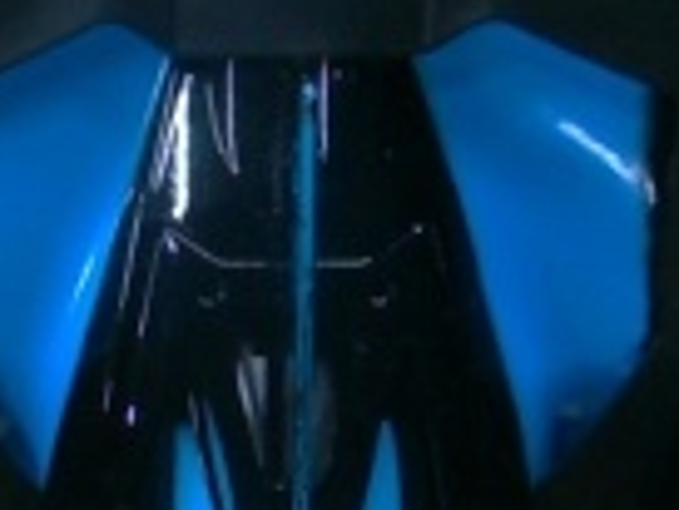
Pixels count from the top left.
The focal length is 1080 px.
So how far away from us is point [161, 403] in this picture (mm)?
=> 75 millimeters
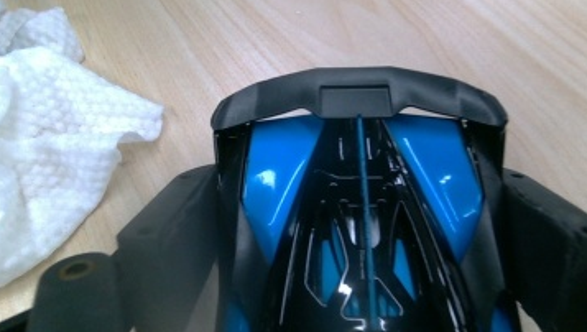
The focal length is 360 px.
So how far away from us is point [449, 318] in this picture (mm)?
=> 61 millimeters
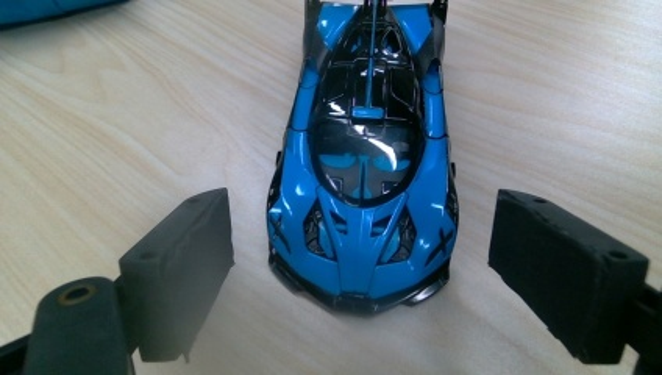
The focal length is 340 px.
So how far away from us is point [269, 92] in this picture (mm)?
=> 178 millimeters
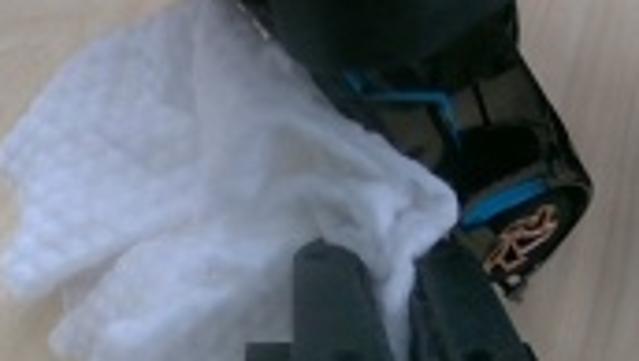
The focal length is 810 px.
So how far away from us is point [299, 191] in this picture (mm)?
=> 104 millimeters
